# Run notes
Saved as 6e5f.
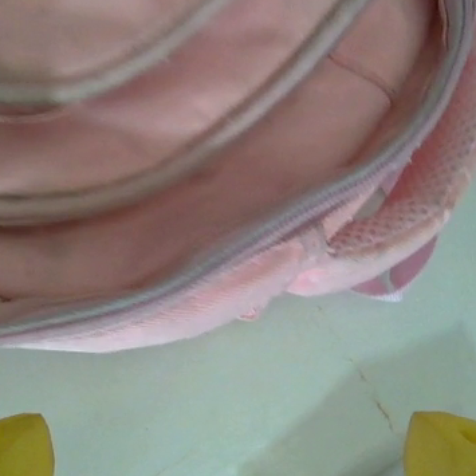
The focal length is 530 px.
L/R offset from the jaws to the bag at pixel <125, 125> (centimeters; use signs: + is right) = -2.5
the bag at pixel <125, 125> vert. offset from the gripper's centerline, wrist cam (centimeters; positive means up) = 4.2
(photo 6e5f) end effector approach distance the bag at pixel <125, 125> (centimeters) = 5.9
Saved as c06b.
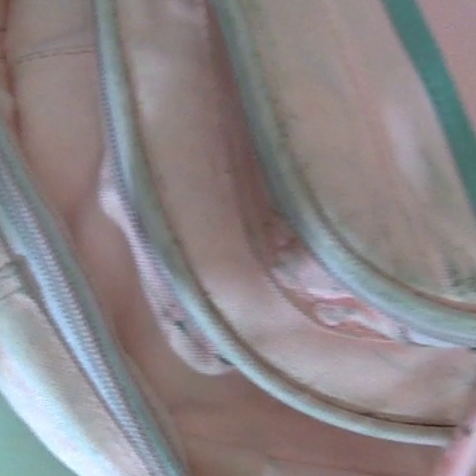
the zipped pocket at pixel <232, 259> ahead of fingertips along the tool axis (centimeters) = 5.0
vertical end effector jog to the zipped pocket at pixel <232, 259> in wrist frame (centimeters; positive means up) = 1.1
